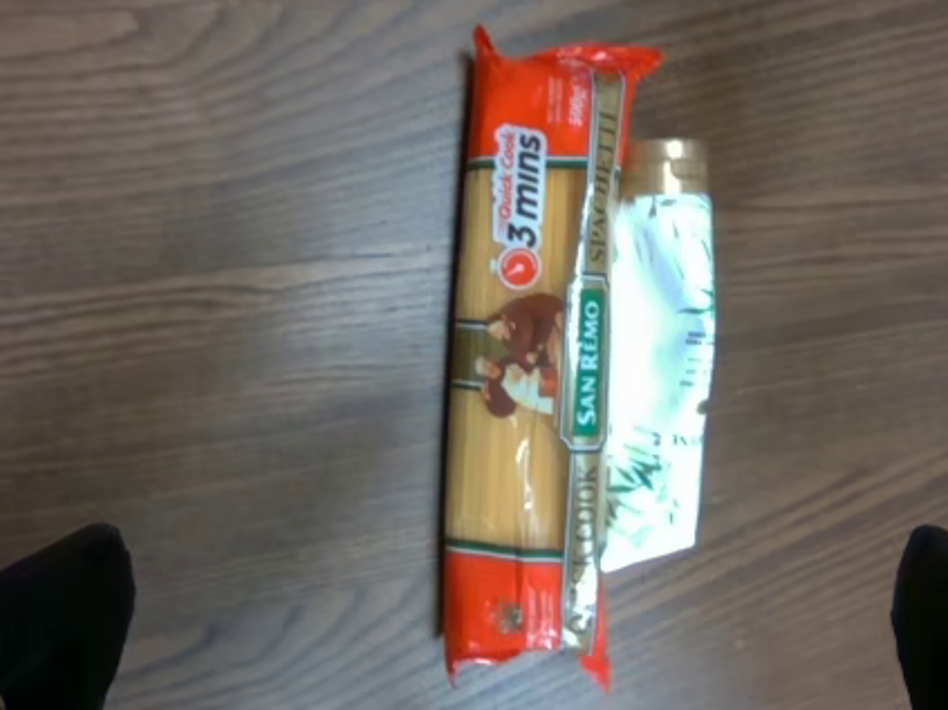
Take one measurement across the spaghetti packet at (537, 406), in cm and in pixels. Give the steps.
True span ≈ 28.3 cm
Edges: (518, 653), (567, 48)
Apparent span = √((567 - 518)² + (653 - 48)²) = 607 px
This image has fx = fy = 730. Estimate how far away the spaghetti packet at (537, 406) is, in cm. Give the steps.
Depth = focal length · true span / apparent span = 730 · 28.3 / 607 = 34.0 cm
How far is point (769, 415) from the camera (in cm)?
40.9
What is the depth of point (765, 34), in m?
0.408
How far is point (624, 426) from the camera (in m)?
0.350
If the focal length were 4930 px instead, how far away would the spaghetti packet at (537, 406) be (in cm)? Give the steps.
Depth = focal length · true span / apparent span = 4930 · 28.3 / 607 = 229.9 cm
